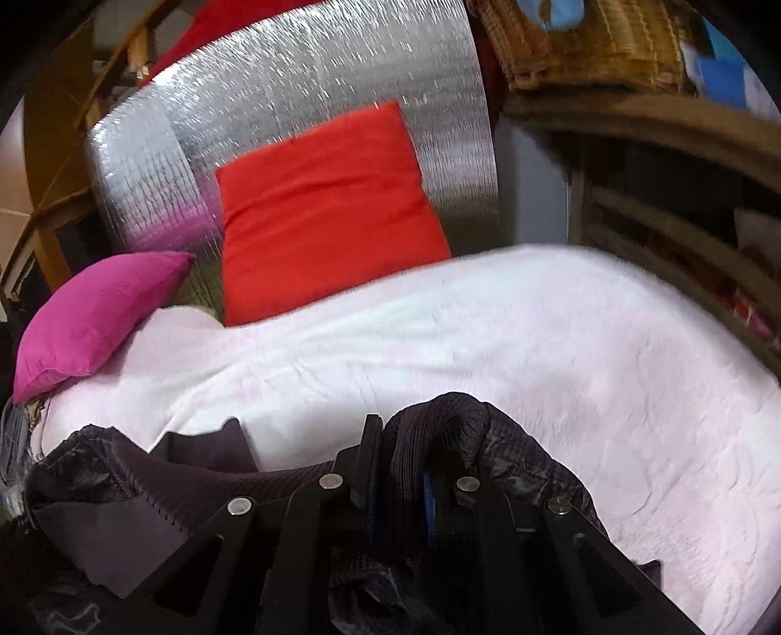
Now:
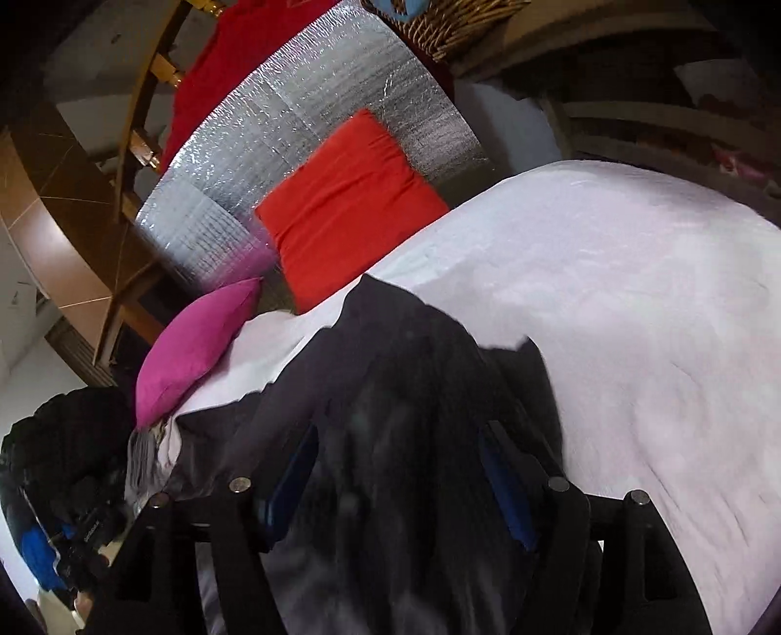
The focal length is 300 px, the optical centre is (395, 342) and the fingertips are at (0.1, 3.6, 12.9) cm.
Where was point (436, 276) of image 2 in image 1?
[453, 361]
